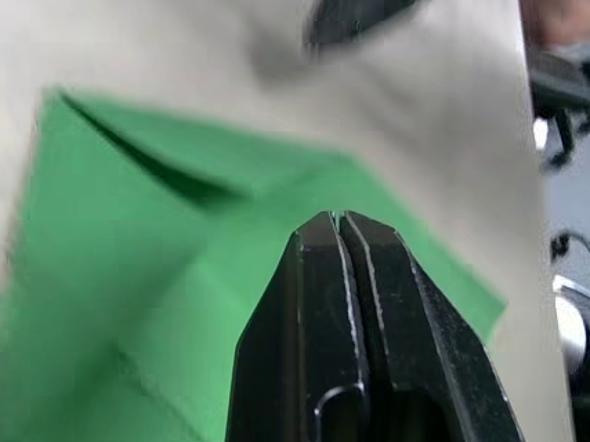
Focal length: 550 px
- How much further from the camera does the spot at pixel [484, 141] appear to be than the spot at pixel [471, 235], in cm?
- 4.0 cm.
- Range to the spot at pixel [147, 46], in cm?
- 18.0 cm.
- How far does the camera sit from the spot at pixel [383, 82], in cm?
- 23.5 cm.
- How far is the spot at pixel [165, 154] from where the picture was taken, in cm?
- 15.3 cm.
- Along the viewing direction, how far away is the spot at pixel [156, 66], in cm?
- 17.7 cm.
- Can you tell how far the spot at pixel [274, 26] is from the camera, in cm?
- 21.7 cm.
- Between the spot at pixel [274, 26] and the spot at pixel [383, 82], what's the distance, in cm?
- 5.4 cm.
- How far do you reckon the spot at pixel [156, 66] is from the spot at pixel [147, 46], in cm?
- 1.0 cm.
